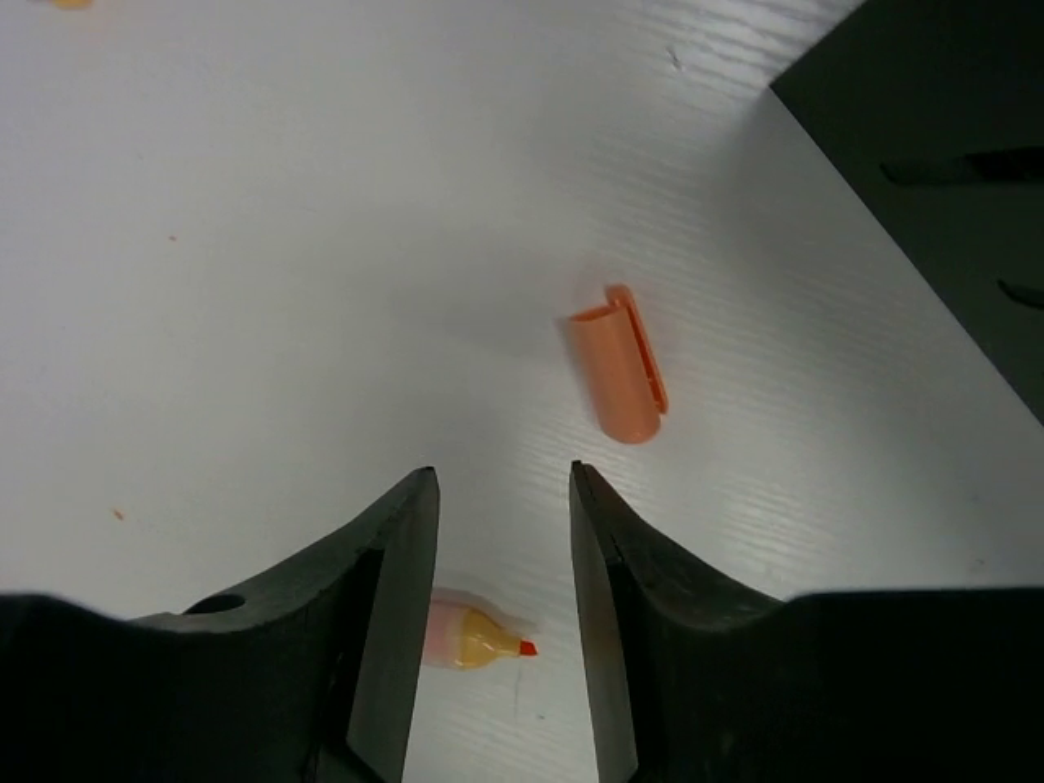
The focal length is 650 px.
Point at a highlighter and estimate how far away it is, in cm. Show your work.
Pixel: (462, 640)
Edges: (477, 667), (485, 614)
Size in the image = √((485 − 477)² + (667 − 614)²) = 54 px
True size ≈ 1.9 cm
Distance = focal length × true size / size in the image = 650 × 1.9 / 54 = 22.9 cm
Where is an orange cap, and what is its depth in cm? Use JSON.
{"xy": [622, 374], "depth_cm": 18.2}
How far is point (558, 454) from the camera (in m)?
0.214
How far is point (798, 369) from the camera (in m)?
0.193
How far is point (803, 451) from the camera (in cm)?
20.0
